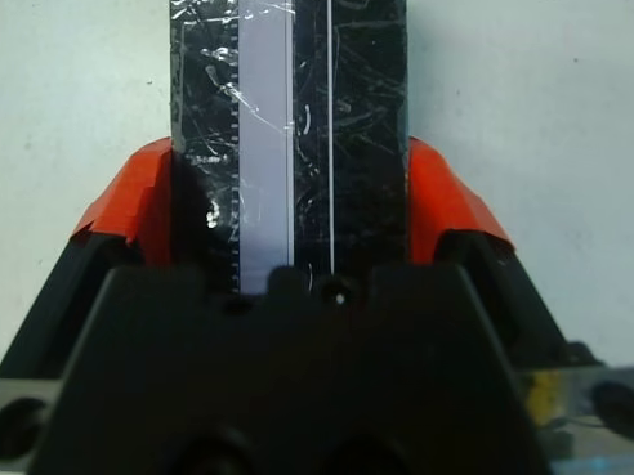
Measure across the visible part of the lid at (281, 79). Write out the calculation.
True size ≈ 6.3 cm
Endpoints: (171, 81), (404, 77)
Apparent size = √((404 − 171)² + (81 − 77)²) = 233 px
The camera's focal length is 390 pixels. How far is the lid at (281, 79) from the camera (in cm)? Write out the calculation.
Distance = focal length × true size / apparent size = 390 × 6.3 / 233 = 10.5 cm
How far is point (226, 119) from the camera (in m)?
0.106
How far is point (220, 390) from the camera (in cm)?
4.6
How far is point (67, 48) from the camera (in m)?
0.184
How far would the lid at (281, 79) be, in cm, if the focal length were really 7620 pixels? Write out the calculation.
Distance = focal length × true size / apparent size = 7620 × 6.3 / 233 = 206.0 cm
